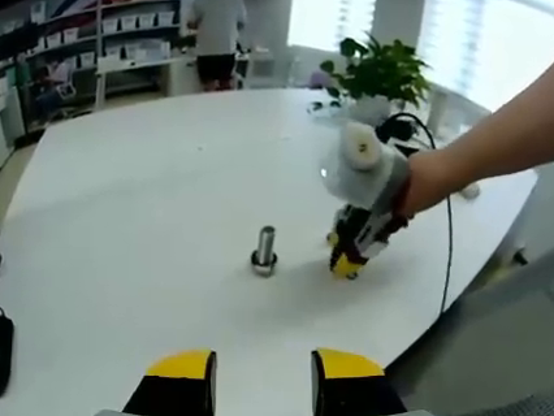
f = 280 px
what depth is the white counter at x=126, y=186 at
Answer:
Roughly 48.4 cm.
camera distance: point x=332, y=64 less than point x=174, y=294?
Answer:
No.
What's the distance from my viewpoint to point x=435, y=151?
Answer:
Roughly 26.1 cm.
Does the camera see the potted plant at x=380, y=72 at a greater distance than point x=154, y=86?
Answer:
No.
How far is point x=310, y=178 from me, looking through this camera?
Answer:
Roughly 57.4 cm.
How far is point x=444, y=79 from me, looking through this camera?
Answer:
Roughly 202.4 cm.
